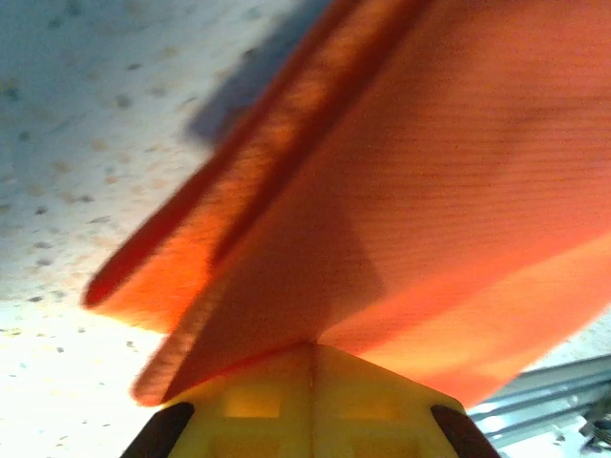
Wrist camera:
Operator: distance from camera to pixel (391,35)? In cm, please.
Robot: Approx. 6.8 cm
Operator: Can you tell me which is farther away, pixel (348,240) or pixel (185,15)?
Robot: Pixel (348,240)
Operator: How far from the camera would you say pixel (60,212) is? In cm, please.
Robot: Approx. 7.4 cm
